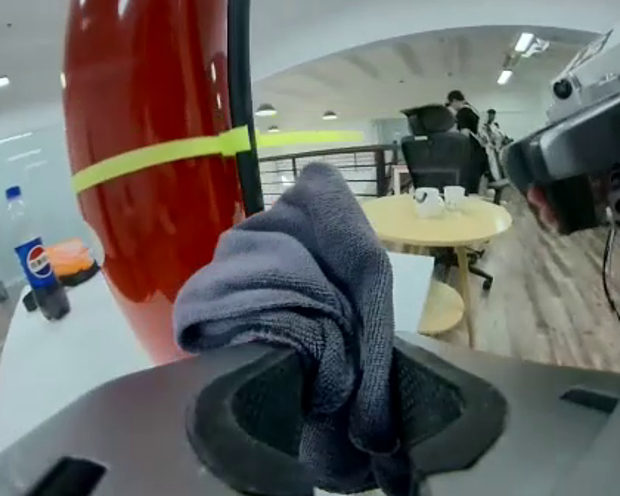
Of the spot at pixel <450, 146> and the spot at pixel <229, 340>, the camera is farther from the spot at pixel <450, 146>.
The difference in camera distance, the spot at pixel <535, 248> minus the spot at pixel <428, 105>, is eight hundred one millimetres.
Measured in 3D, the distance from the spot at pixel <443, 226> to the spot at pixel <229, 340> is six hundred eighty-two millimetres.
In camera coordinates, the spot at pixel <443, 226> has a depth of six hundred three millimetres.
